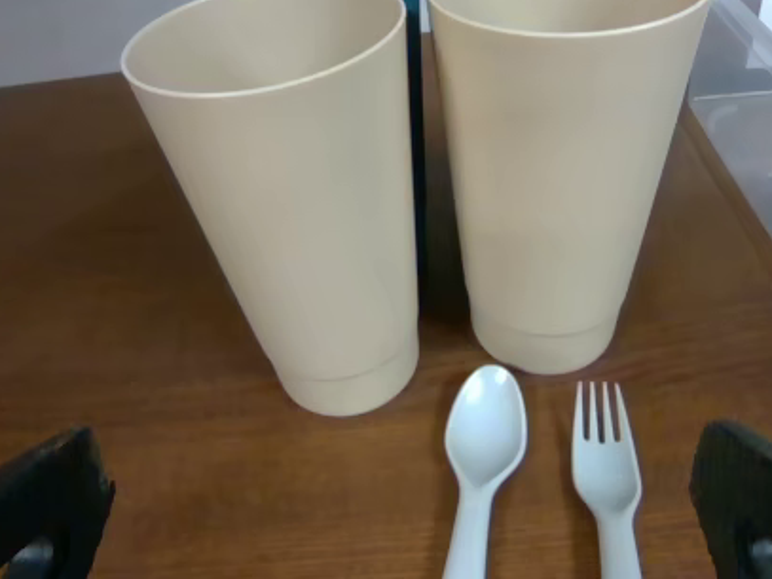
Prompt: Compute the lateral displacement of the white plastic spoon from the center of the fingertips.
Options: left 3.4 centimetres | right 3.4 centimetres
Response: right 3.4 centimetres

Prompt: What is the remaining forward travel for the fingers to reach the white plastic spoon?
Options: 7.2 centimetres | 4.1 centimetres | 12.6 centimetres
Response: 12.6 centimetres

Prompt: Say the depth of the white plastic fork.
Options: 12.9 centimetres | 24.5 centimetres | 6.8 centimetres
Response: 24.5 centimetres

Prompt: On which side, left or right, of the fingers is the white plastic fork?
Options: right | left
Response: right

